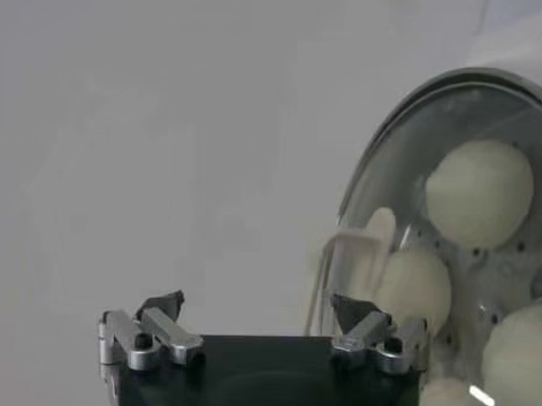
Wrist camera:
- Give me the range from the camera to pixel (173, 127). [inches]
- about 19.9 inches
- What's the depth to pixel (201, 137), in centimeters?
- about 51.4 centimeters
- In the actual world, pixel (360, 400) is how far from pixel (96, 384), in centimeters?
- about 56.4 centimeters
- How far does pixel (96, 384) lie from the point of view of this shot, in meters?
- about 0.556 meters
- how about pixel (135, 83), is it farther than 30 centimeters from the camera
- yes
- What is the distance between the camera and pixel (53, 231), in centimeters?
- about 50.4 centimeters
